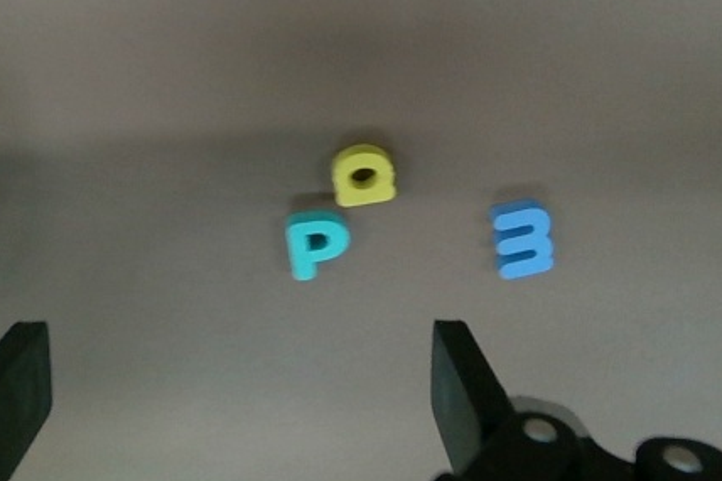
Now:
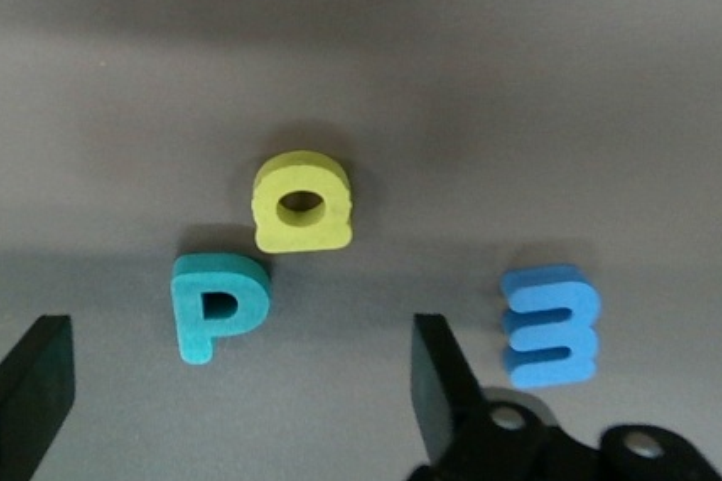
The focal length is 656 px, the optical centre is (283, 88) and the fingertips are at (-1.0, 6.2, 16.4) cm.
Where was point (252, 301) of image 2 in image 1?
[338, 236]
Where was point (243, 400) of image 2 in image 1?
[336, 303]
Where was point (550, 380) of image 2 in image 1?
[525, 272]
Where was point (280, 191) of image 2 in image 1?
[349, 169]
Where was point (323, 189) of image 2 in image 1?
[375, 166]
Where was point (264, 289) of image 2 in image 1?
[345, 228]
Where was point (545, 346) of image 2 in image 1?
[519, 250]
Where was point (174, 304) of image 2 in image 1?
[288, 243]
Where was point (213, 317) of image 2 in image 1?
[313, 249]
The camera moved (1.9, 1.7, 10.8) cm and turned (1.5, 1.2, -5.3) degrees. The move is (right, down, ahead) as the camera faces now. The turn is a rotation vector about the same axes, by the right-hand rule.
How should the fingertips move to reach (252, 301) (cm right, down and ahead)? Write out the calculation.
Same point in image 1: (338, 236)
Lens distortion: small
Corrected for the turn = (338, 236) rotated by (-1.5, -1.2, 5.3) degrees = (310, 258)
Shift in x = 310 − 252 = 58 px
Pixels from centre = 310 − 283 = 27 px
Depth = (focal length × move right − pixels from centre × move ahead) ÷ shift = (656 × 1.9 − 27 × 10.8) ÷ 58 = (1246.4 − 291.6) ÷ 58 = 954.8 ÷ 58 = 16.5 cm
Right of the camera = (x − centre x) × depth ÷ focal length = (252 − 283) × 16.5 ÷ 656 = -0.8 cm
Down from the camera = (y − centre y) × depth ÷ focal length = (301 − 88) × 16.5 ÷ 656 = 5.4 cm
From the fingertips = (right, down, depth) − fingertips = (-0.8, 5.4, 16.5) − (-1.0, 6.2, 16.4) = (0.2, -0.8, 0.1) cm
Would the fingertips close on that exact spot? yes
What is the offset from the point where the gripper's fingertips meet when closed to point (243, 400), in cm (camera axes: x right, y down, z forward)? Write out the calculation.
Same point in image 1: (336, 303)
Lens distortion: small
Corrected for the turn = (336, 303) rotated by (-1.5, -1.2, 5.3) degrees = (302, 325)
Shift in y = 325 − 400 = -75 px
Pixels from centre = 325 − 88 = 237 px
Depth = (focal length × move down − pixels from centre × move ahead) ÷ shift = (656 × 1.7 − 237 × 10.8) ÷ (-75) = (1115.2 − 2559.6) ÷ (-75) = -1444.4 ÷ (-75) = 19.3 cm
Right of the camera = (x − centre x) × depth ÷ focal length = (243 − 283) × 19.3 ÷ 656 = -1.2 cm
Down from the camera = (y − centre y) × depth ÷ focal length = (400 − 88) × 19.3 ÷ 656 = 9.2 cm
From the fingertips = (right, down, depth) − fingertips = (-1.2, 9.2, 19.3) − (-1.0, 6.2, 16.4) = (-0.2, 3.0, 2.9) cm
Would the fingertips close on that exact spot? no
